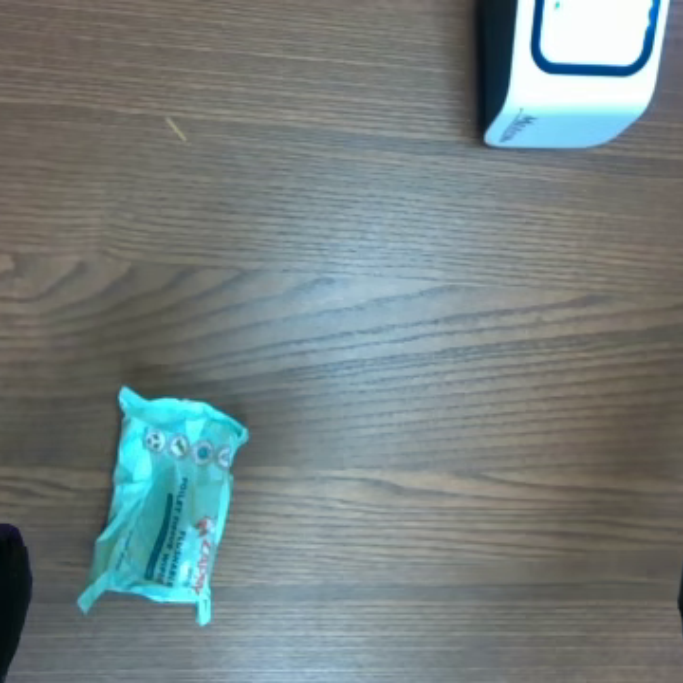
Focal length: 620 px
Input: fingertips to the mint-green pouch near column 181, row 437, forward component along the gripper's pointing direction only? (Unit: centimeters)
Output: 22.1cm.
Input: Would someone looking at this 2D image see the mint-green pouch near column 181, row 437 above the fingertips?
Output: Yes.
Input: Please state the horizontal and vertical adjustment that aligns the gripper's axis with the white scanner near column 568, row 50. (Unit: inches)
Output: Right by 4.8in, then up by 2.7in.
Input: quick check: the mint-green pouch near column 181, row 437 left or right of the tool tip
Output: Left.
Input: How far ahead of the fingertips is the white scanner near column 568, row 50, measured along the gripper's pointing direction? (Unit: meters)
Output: 0.303m.
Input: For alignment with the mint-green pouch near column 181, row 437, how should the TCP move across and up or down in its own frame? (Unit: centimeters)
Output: Left by 9.4cm, then down by 13.0cm.
